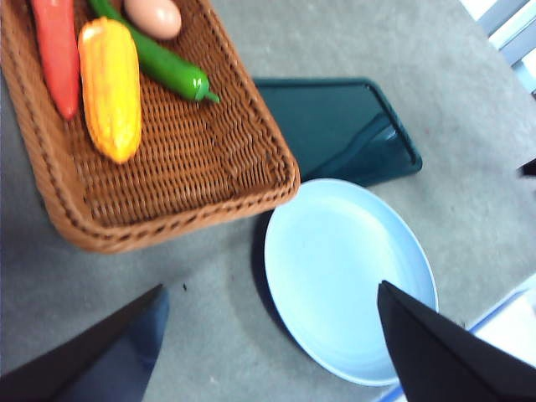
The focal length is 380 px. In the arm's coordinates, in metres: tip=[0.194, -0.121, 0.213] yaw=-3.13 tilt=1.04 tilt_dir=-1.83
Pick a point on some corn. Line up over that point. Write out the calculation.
Corn: pixel (111, 88)
Where the gripper would land: (161, 393)
Gap right in the picture ≈ -0.086 m
Gap up in the picture ≈ 0.200 m
Picture right, in the arm's axes = (cos(yaw), sin(yaw)) = (cos(-3.13), sin(-3.13)) = (-1.000, -0.012)
Picture up, in the arm's axes = (-sin(yaw), cos(yaw)) = (0.012, -1.000)
Move = gap right × picture right + gap up × picture up = -0.086 × (-1.000, -0.012) + 0.200 × (0.012, -1.000) = (0.088, -0.199) m
New position = tip + move = (0.194, -0.121) + (0.088, -0.199) = (0.282, -0.320) m
Distance to move = √(0.088² + (-0.199)²) = 0.218 m
Already lined up (within 0.02 m)? 0.218 ≥ 0.02, so no
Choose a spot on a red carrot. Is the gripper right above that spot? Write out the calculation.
Red carrot: pixel (53, 50)
Where the gripper would land: (161, 393)
Gap right in the picture ≈ -0.137 m
Gap up in the picture ≈ 0.231 m
Picture right, in the arm's axes = (cos(yaw), sin(yaw)) = (cos(-3.13), sin(-3.13)) = (-1.000, -0.012)
Picture up, in the arm's axes = (-sin(yaw), cos(yaw)) = (0.012, -1.000)
Move = gap right × picture right + gap up × picture up = -0.137 × (-1.000, -0.012) + 0.231 × (0.012, -1.000) = (0.140, -0.229) m
New position = tip + move = (0.194, -0.121) + (0.140, -0.229) = (0.334, -0.350) m
Distance to move = √(0.140² + (-0.229)²) = 0.268 m
Lined up (within 0.02 m)? 0.268 ≥ 0.02, so no
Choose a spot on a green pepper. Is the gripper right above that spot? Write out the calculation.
Green pepper: pixel (160, 63)
Where the gripper would land: (161, 393)
Gap right in the picture ≈ -0.058 m
Gap up in the picture ≈ 0.272 m
Picture right, in the arm's axes = (cos(yaw), sin(yaw)) = (cos(-3.13), sin(-3.13)) = (-1.000, -0.012)
Picture up, in the arm's axes = (-sin(yaw), cos(yaw)) = (0.012, -1.000)
Move = gap right × picture right + gap up × picture up = -0.058 × (-1.000, -0.012) + 0.272 × (0.012, -1.000) = (0.061, -0.271) m
New position = tip + move = (0.194, -0.121) + (0.061, -0.271) = (0.255, -0.392) m
Distance to move = √(0.061² + (-0.271)²) = 0.278 m
Lined up (within 0.02 m)? 0.278 ≥ 0.02, so no
